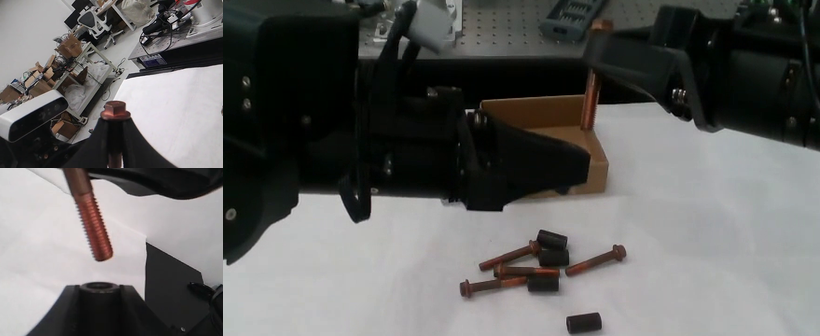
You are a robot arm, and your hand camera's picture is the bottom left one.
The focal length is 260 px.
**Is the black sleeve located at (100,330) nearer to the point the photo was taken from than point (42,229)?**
yep

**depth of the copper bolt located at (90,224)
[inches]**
approx. 3.6 in

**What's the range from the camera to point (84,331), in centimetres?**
approx. 10.7 cm

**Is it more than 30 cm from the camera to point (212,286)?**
yep

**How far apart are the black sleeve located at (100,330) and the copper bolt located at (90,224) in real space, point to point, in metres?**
approx. 0.042 m

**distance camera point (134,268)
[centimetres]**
approx. 61.4 cm

